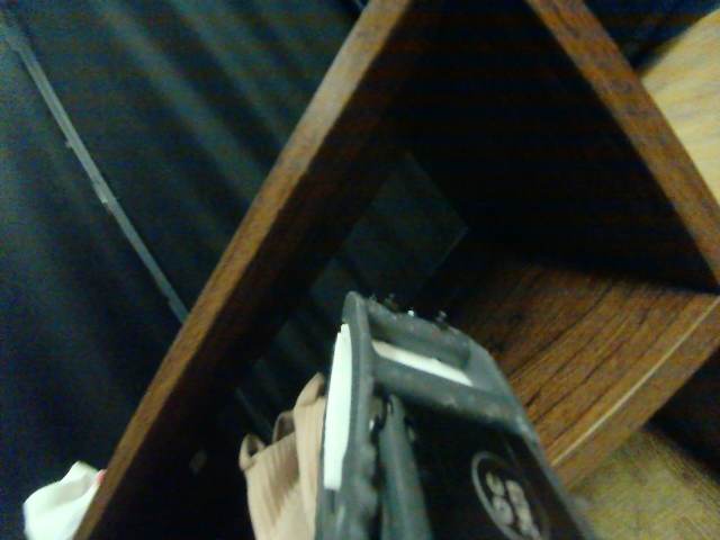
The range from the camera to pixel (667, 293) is 14cm.
